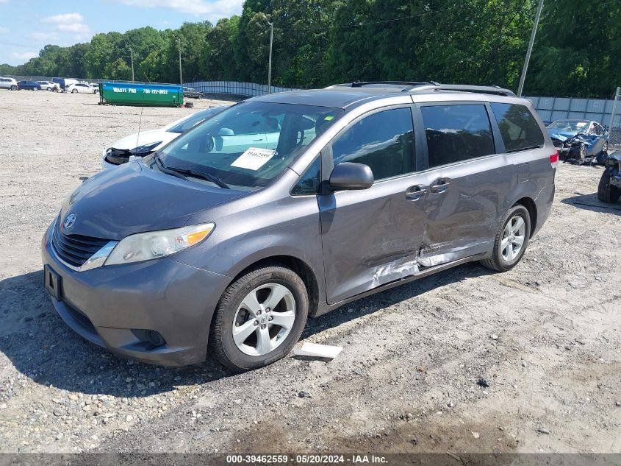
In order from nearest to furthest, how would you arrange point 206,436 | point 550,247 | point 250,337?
1. point 206,436
2. point 250,337
3. point 550,247

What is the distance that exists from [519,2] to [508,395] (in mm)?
48926

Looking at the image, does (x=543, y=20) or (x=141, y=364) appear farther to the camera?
(x=543, y=20)

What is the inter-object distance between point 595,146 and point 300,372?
16384 millimetres

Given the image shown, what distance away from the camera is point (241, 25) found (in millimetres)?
78000

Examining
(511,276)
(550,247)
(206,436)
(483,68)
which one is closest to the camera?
(206,436)

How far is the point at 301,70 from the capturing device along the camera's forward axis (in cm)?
7156

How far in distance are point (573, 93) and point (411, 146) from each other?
44.1 metres

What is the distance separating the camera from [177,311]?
10.2 feet

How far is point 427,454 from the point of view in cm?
289

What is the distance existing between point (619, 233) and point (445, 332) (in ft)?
16.4

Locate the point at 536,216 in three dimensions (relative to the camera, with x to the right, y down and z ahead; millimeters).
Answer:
(2530, -181, 5793)

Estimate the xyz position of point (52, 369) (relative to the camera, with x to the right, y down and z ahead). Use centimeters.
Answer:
(-172, 91, 345)

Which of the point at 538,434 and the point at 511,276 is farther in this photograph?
the point at 511,276

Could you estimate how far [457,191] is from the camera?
4.62 metres

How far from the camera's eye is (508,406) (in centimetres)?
337

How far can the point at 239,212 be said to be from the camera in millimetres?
3312

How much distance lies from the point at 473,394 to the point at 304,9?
73.9 m

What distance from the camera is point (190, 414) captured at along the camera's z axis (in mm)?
3119

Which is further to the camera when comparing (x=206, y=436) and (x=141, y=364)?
(x=141, y=364)

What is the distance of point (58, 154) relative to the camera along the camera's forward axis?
41.6ft

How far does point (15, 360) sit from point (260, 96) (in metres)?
3.02

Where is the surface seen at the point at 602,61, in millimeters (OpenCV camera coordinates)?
(22771, -13331, 40344)
